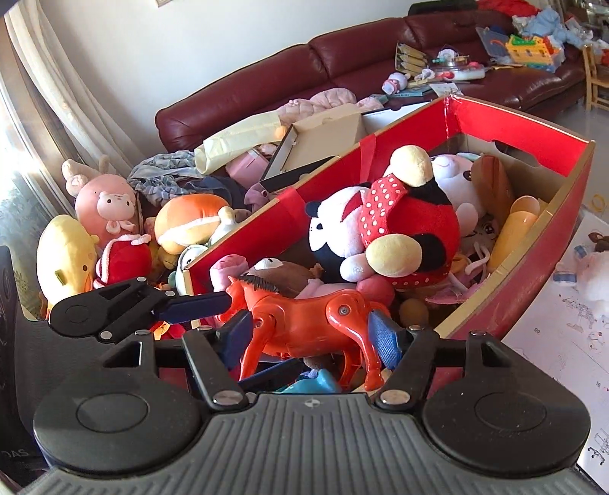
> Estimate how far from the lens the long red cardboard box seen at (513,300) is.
~0.25 m
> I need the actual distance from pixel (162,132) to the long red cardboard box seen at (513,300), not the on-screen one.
~1.55 m
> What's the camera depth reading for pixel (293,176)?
~0.64 m
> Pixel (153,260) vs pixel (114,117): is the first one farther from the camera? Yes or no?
No
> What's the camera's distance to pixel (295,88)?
~1.32 m
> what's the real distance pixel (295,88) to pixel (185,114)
~0.58 m
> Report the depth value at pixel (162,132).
~1.25 m
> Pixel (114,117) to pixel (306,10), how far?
~1.28 m
